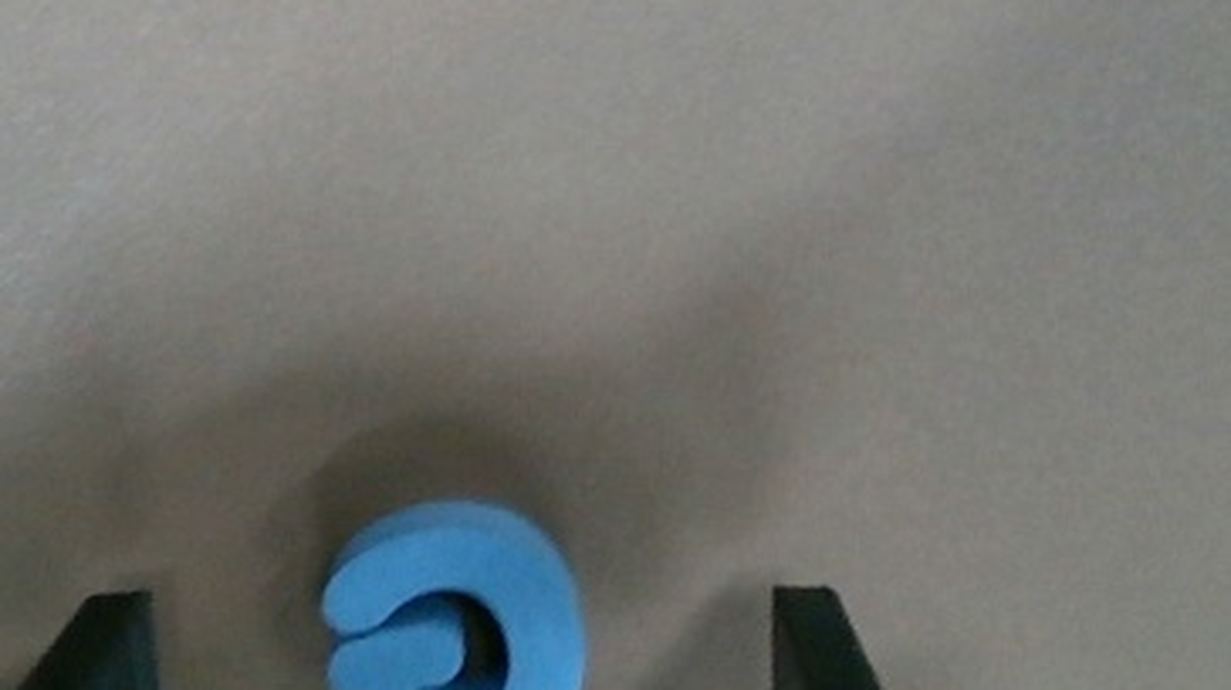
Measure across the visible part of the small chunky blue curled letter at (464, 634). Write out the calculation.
Actual span ≈ 2.9 cm
Edges: (336, 647), (579, 624)
Span in the image = √((579 − 336)² + (647 − 624)²) = 244 px
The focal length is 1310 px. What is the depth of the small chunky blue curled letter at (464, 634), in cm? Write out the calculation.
Depth = focal length × actual span ÷ span in the image = 1310 × 2.9 ÷ 244 = 15.6 cm
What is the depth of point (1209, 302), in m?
0.16
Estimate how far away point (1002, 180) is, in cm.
15.8
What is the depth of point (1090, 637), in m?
0.17
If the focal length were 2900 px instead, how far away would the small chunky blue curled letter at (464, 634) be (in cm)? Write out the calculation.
Depth = focal length × actual span ÷ span in the image = 2900 × 2.9 ÷ 244 = 34.5 cm
